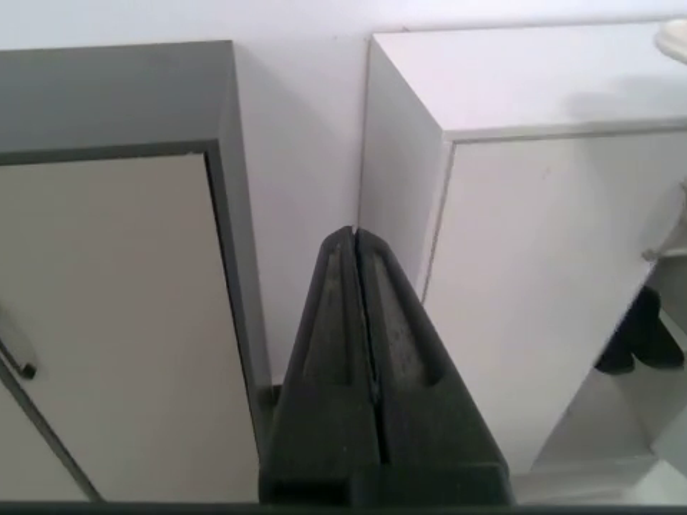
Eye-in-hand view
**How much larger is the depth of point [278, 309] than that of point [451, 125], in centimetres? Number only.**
39.4

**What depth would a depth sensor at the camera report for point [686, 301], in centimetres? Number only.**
67.5

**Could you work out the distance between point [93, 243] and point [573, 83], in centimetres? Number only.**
44.0

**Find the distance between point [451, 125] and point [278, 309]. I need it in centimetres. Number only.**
47.8

